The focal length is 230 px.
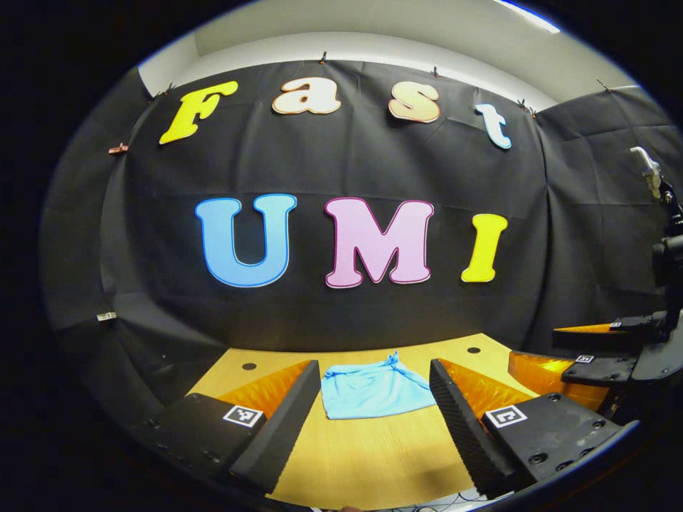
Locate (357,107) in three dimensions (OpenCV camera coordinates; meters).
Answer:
(0.032, -0.599, 0.643)

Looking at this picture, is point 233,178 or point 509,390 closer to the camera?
point 509,390

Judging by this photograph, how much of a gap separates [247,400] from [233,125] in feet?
2.933

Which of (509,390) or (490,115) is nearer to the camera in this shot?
(509,390)

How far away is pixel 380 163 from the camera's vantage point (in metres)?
0.668

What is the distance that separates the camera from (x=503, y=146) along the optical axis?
2.196ft

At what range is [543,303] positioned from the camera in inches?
26.53

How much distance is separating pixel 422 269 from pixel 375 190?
0.325 meters

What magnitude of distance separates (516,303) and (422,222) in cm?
60.2

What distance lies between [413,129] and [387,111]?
12.5 centimetres

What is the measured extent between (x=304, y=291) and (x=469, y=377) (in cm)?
64.6

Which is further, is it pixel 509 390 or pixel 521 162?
pixel 521 162

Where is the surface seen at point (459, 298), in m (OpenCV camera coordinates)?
(0.431, 0.179, 0.744)

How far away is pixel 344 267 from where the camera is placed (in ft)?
2.279

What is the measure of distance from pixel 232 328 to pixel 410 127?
3.398 feet

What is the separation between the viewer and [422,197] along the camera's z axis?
2.245 ft

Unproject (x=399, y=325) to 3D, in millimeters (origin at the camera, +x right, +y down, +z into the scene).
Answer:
(201, 282, 757)

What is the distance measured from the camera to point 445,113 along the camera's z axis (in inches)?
25.76

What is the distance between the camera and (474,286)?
73.7 centimetres

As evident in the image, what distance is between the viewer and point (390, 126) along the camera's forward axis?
2.150 ft

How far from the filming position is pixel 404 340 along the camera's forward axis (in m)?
0.770
